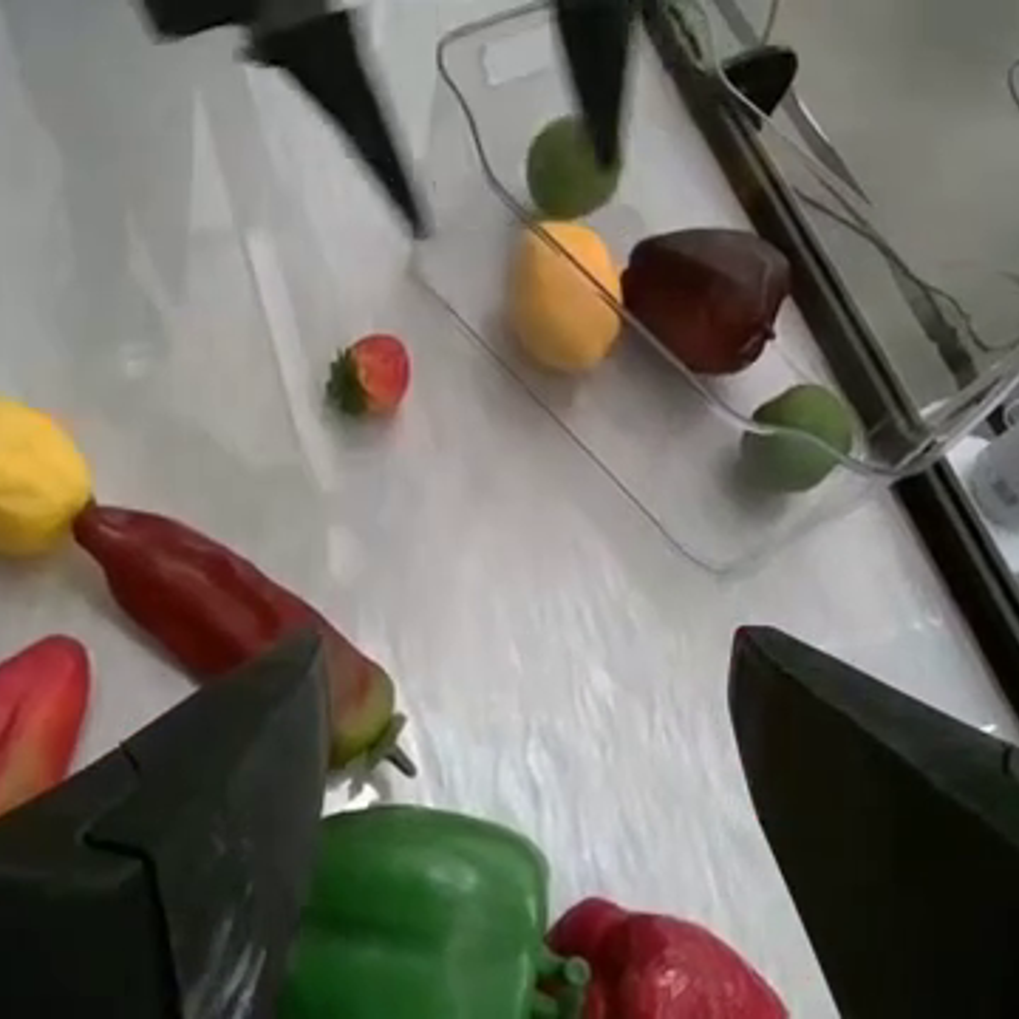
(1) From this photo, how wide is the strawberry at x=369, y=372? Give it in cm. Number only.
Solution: 3.4
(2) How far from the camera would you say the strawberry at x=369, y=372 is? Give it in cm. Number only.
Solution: 38.0
